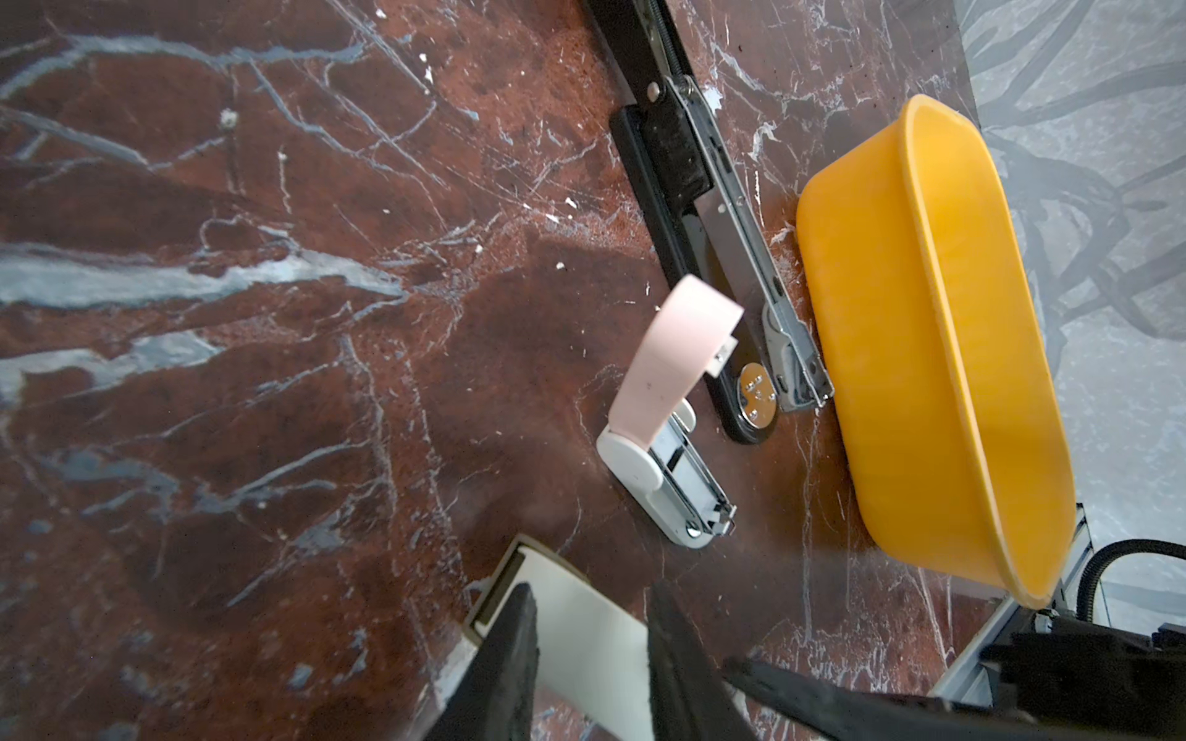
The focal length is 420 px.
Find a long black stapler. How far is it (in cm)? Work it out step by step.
Position in the image: (698, 212)
Edges: (648, 231), (745, 192)
Span in the image = √((745 - 648)² + (231 - 192)²) = 105 px
Actual span ≈ 4.2 cm
Distance from the camera = focal length × actual span / span in the image = 420 × 4.2 / 105 = 16.8 cm
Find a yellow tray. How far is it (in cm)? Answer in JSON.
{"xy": [908, 242], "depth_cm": 19.1}
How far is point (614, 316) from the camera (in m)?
0.167
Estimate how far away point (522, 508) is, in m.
0.135
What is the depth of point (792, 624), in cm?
19.8
